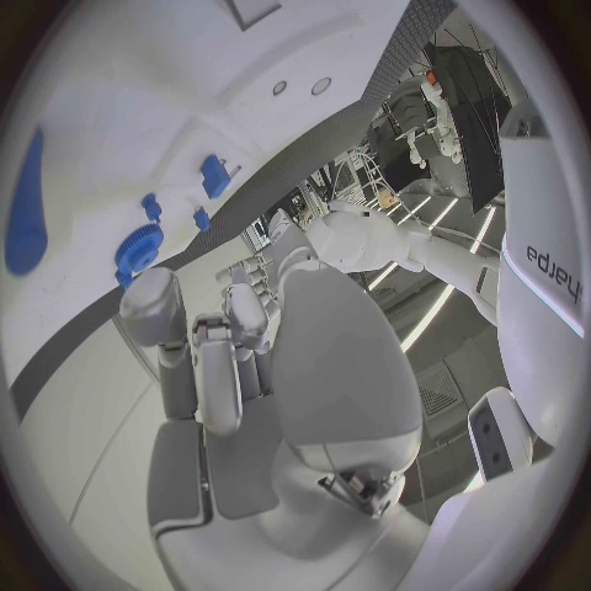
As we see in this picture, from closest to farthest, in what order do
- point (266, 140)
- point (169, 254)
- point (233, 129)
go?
point (233, 129) < point (266, 140) < point (169, 254)

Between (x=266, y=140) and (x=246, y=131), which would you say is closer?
(x=246, y=131)

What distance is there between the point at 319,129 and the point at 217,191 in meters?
0.220

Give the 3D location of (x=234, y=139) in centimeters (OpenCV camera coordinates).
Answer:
(-5.2, -11.6, 12.5)

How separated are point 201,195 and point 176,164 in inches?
3.19

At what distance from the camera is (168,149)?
0.079 metres

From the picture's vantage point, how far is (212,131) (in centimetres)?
9.6

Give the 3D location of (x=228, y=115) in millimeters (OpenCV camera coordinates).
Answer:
(-46, -108, 91)

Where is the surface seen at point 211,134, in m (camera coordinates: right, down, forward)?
(-0.062, -0.101, 0.099)

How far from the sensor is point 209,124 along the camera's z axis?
89 millimetres

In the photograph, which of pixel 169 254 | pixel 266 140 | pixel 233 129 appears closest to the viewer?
pixel 233 129

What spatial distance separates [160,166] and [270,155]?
162mm

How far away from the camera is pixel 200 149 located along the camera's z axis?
0.345 ft

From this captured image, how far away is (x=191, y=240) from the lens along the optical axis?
29.3 cm

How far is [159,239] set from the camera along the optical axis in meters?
0.154

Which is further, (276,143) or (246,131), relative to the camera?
(276,143)

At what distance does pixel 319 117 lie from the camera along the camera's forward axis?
0.562ft

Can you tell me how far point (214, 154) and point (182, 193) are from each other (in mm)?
49

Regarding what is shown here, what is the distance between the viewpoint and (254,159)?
0.187 meters

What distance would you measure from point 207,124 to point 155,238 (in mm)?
117

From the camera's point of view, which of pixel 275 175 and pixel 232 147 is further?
pixel 275 175

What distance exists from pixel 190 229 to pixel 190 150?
0.169 m

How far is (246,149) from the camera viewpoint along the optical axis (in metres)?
0.154
